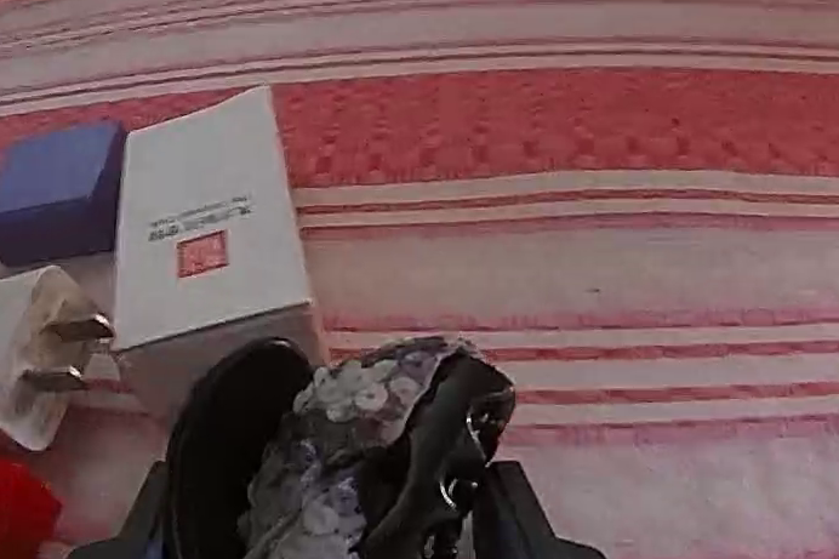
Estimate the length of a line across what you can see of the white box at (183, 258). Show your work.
Actual span ≈ 3.9 cm
Edges: (116, 273), (298, 235)
Span in the image = √((298 − 116)² + (273 − 235)²) = 186 px
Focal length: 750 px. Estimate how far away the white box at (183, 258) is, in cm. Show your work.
Depth = focal length × actual span / span in the image = 750 × 3.9 / 186 = 15.7 cm
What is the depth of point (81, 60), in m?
0.278
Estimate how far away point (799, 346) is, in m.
0.135
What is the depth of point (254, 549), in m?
0.096
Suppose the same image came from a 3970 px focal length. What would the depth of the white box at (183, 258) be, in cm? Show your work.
Depth = focal length × actual span / span in the image = 3970 × 3.9 / 186 = 83.2 cm
